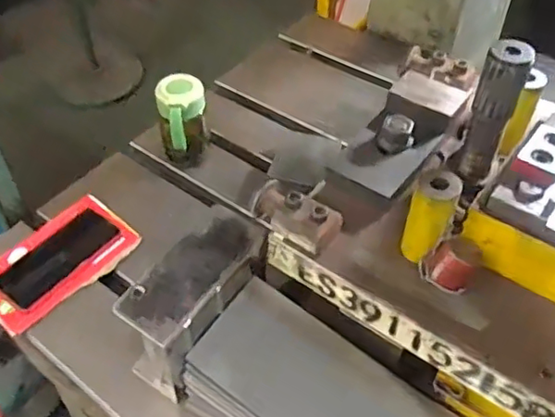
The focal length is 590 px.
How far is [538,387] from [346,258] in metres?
0.205

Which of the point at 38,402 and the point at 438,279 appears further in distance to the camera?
the point at 38,402

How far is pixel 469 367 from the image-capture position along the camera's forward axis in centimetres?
54.6

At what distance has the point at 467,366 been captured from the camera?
0.547 meters

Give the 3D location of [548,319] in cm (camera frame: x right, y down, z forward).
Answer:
(24.1, 9.8, 54.0)

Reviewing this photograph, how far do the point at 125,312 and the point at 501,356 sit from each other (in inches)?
13.84

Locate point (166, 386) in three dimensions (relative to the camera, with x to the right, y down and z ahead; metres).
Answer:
(-0.121, 0.194, 0.638)

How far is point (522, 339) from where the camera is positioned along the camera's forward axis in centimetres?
54.2

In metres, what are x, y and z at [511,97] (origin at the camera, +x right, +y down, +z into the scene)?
(0.213, -0.101, 0.554)

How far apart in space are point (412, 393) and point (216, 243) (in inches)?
9.68

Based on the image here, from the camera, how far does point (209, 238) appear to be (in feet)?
2.008

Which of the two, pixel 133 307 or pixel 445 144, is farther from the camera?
pixel 445 144

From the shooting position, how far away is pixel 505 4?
1.209m

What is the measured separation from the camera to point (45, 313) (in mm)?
714

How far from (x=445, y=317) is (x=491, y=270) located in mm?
63

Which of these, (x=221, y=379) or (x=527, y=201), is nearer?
(x=527, y=201)

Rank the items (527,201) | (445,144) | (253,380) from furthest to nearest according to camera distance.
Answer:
(445,144)
(253,380)
(527,201)

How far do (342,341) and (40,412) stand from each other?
1.248 m

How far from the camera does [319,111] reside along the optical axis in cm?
104.4

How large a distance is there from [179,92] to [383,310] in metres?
0.428

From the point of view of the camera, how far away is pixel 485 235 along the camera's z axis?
577 millimetres

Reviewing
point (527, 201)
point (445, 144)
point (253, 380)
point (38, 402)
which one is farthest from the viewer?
point (38, 402)

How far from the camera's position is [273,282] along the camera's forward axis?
778 mm
